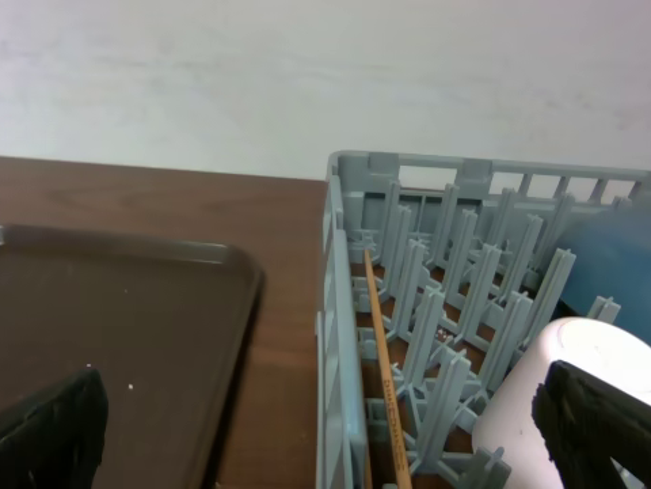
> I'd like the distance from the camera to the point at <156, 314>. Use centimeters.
35.6 centimeters
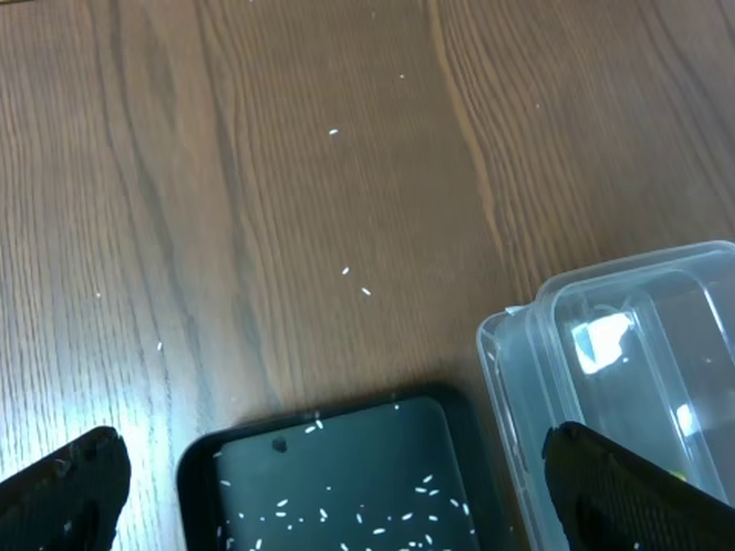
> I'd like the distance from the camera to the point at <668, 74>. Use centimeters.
44.0 centimeters
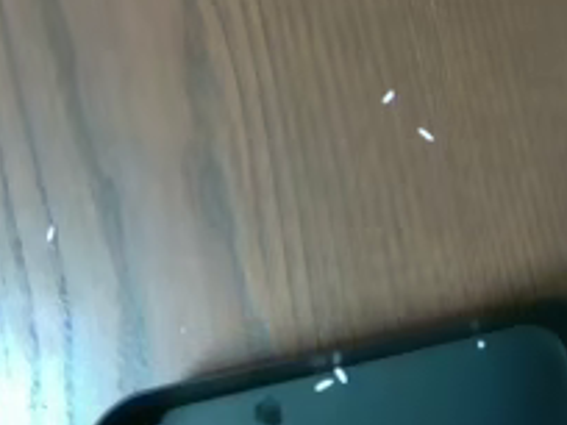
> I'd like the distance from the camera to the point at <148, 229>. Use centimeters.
35.3 centimeters
